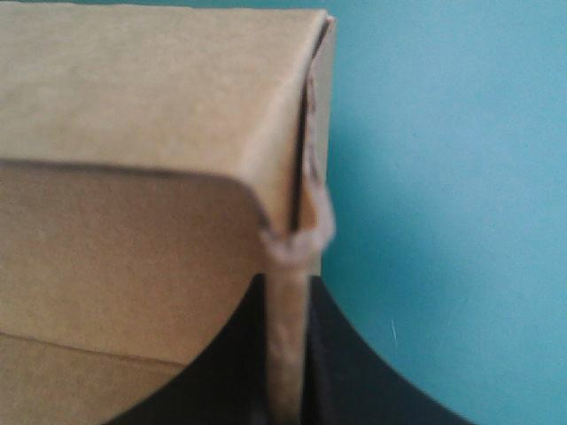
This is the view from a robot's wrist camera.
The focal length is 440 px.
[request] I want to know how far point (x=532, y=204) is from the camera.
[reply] Estimated at 19.7 cm.
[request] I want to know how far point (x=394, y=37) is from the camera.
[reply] Estimated at 21.3 cm.
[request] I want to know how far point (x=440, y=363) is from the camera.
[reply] Estimated at 20.5 cm.
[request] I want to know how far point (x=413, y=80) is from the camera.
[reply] Estimated at 21.1 cm.
